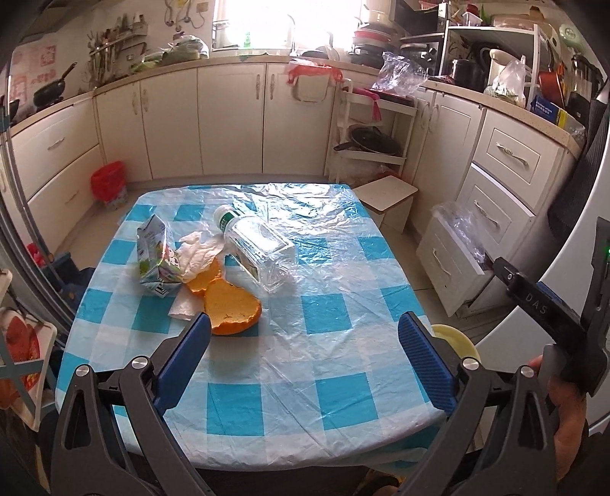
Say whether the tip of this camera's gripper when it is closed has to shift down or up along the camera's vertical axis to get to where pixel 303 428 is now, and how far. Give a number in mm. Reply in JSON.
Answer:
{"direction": "down", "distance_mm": 131}

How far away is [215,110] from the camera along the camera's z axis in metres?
1.035

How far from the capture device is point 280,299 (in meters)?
0.288

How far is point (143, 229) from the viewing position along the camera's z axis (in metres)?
0.297

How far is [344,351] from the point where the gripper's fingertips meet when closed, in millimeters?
141

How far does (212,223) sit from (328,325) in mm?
266

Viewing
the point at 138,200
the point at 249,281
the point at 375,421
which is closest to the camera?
the point at 375,421

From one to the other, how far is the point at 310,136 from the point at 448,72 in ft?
2.846

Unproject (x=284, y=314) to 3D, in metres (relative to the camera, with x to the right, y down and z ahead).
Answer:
(-0.022, 0.079, 0.271)

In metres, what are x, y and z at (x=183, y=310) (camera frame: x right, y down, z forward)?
(-0.145, 0.074, 0.252)

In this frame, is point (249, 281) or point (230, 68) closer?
point (249, 281)

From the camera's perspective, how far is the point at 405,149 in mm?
1054

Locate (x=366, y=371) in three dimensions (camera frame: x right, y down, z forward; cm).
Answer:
(6.7, 13.1, 22.0)

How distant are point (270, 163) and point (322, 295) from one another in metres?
1.151

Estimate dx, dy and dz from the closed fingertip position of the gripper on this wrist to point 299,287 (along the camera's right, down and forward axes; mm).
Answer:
(-5, 17, 174)

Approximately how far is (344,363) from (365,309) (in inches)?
3.13

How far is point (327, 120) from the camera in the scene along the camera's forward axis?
1.134 m

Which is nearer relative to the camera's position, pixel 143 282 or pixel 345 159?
pixel 143 282

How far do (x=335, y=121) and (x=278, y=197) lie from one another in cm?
91.9

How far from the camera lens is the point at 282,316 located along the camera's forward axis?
10.58 inches

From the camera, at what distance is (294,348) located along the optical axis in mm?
239

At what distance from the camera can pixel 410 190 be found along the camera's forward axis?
96.1 cm

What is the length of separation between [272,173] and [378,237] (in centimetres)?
107.2

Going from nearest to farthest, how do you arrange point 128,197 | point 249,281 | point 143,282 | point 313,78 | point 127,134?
point 143,282
point 249,281
point 313,78
point 127,134
point 128,197

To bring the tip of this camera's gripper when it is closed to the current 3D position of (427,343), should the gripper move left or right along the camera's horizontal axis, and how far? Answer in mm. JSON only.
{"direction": "right", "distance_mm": 51}

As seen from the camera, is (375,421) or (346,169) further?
(346,169)

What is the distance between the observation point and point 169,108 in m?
0.971
